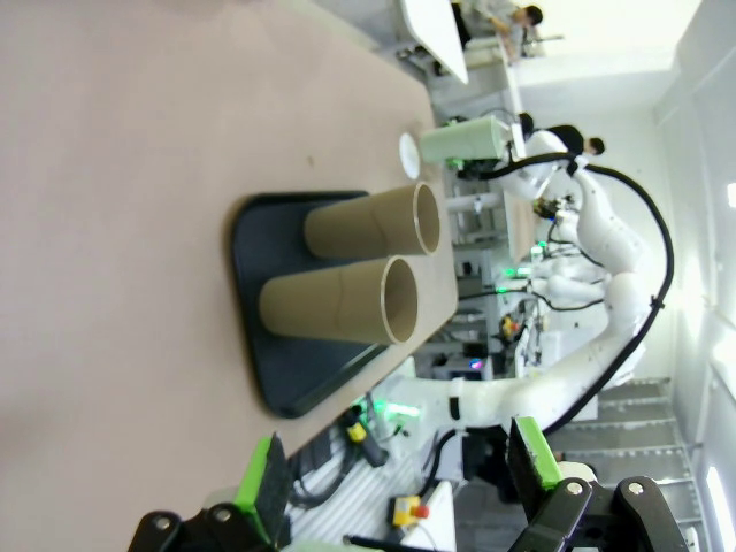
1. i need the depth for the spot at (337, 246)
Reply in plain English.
The depth of the spot at (337, 246) is 50.9 cm.
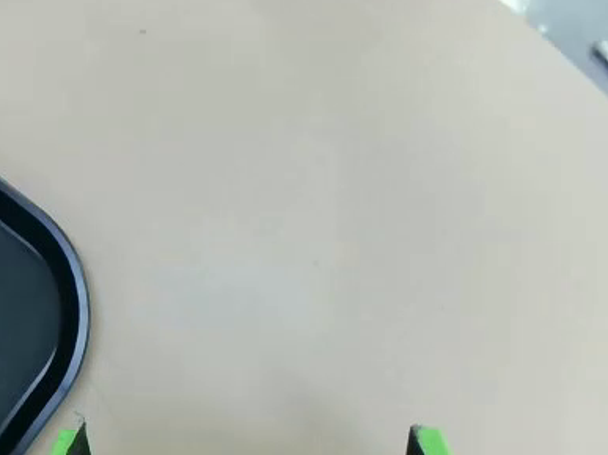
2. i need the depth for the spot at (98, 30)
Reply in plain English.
The depth of the spot at (98, 30) is 27.1 cm.
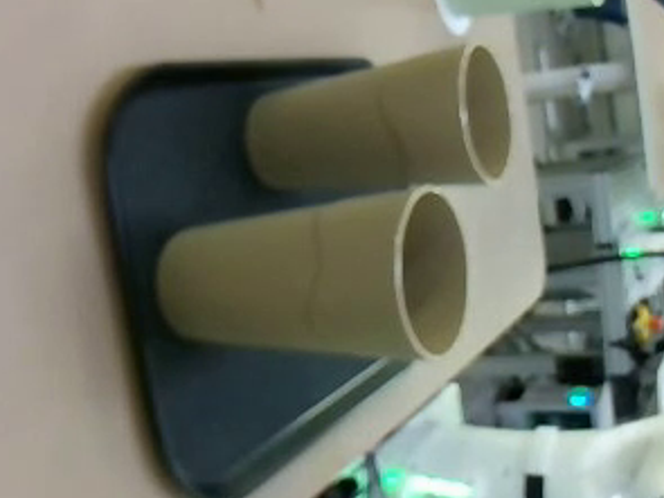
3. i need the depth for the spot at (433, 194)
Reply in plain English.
The depth of the spot at (433, 194) is 40.3 cm.
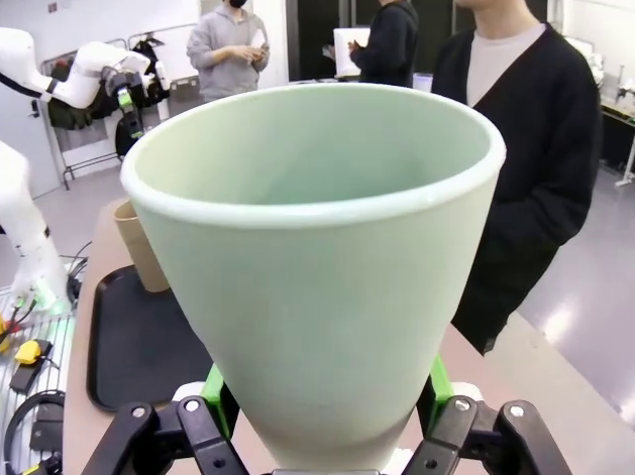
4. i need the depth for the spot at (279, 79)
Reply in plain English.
The depth of the spot at (279, 79) is 416.4 cm.
